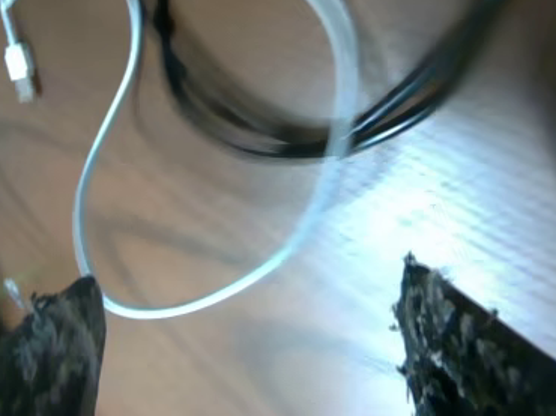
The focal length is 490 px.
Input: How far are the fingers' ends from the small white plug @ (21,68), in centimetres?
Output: roughly 20 cm
